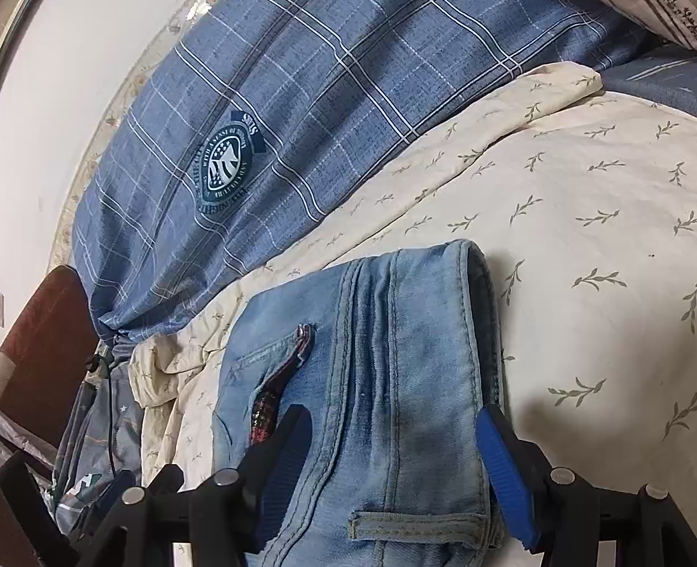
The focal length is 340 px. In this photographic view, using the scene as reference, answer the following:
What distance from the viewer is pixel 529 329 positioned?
0.15 m

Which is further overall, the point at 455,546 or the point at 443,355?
the point at 443,355

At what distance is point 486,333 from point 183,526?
15.0cm

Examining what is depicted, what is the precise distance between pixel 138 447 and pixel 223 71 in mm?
610

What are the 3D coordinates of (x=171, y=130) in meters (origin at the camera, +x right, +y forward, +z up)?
(-0.301, 0.472, 0.261)

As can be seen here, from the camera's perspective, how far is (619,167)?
16.0cm

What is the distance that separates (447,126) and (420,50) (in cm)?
12.4

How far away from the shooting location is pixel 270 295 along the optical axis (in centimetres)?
25.5

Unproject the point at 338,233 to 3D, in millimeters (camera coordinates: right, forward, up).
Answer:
(-12, 388, 57)

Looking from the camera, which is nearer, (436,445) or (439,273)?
(436,445)

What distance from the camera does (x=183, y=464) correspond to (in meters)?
0.36

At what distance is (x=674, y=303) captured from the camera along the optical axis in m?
0.10

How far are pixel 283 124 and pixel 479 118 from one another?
26.0 centimetres

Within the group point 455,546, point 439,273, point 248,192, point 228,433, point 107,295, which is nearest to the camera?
point 455,546

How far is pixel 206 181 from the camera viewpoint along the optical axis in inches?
19.32

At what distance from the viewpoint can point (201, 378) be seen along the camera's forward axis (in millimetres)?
487

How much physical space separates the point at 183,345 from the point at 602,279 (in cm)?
61.3

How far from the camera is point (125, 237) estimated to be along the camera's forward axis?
0.58 metres

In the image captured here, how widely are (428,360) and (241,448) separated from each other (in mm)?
128

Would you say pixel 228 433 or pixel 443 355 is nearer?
pixel 443 355

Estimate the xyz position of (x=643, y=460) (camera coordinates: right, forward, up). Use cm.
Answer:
(11.1, 7.8, -6.5)

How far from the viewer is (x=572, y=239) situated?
155mm

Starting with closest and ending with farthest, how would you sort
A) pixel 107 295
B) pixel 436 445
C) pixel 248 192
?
pixel 436 445
pixel 248 192
pixel 107 295
